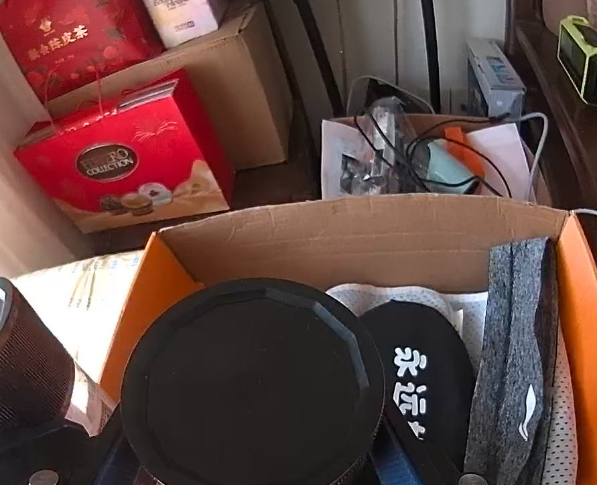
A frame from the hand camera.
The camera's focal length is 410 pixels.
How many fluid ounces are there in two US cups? 16 fluid ounces
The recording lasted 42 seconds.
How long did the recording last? The recording lasted 42 seconds.
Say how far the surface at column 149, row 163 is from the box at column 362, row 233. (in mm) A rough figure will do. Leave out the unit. 438
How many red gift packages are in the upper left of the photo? There are two red gift packages.
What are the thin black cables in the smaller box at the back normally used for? Carrying power or data
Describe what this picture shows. An open cardboard box with orange sides holds fabric items and a black item with white Chinese characters, with a large round black object in front and red gift packages and a smaller box of cables behind.
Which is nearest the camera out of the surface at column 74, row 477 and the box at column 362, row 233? surface at column 74, row 477
